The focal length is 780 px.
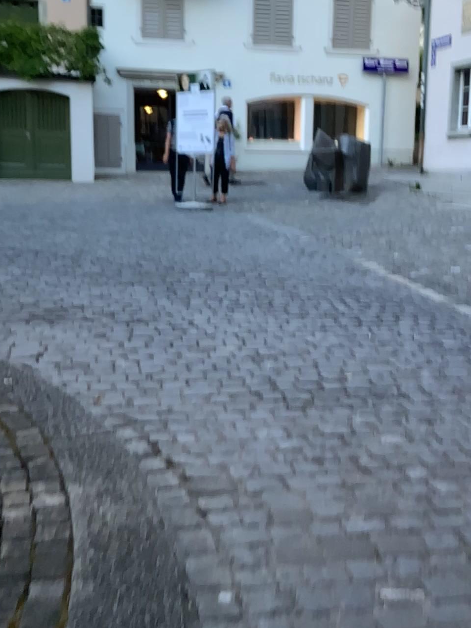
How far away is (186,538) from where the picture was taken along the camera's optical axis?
2.50 meters

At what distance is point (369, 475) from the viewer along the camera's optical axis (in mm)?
3092

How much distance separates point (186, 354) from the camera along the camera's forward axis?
15.0ft

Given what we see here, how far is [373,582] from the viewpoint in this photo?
234 cm

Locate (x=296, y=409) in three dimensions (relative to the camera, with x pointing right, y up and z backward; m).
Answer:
(0.30, -0.47, -3.82)

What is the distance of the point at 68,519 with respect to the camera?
2.39 meters

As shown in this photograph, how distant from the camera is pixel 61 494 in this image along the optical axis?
2.55 metres

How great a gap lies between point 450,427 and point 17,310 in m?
2.83

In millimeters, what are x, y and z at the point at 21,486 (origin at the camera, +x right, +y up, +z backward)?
(-692, -557, -2574)

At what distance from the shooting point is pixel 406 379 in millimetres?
4329

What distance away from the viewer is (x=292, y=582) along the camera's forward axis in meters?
2.31

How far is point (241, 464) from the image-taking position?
3.14m

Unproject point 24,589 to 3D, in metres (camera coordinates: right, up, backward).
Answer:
(-0.53, -0.70, -2.03)
